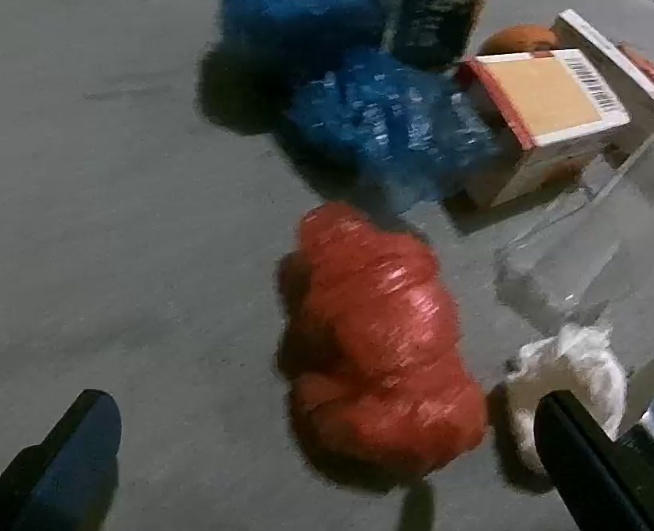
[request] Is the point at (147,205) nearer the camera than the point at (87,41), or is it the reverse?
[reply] The point at (147,205)
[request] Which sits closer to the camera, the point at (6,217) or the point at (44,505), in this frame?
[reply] The point at (44,505)
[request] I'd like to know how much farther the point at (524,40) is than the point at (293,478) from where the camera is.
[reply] 57 millimetres
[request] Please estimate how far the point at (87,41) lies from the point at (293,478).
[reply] 222 millimetres
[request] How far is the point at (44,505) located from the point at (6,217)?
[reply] 139 millimetres
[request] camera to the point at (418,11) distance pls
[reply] 192 millimetres
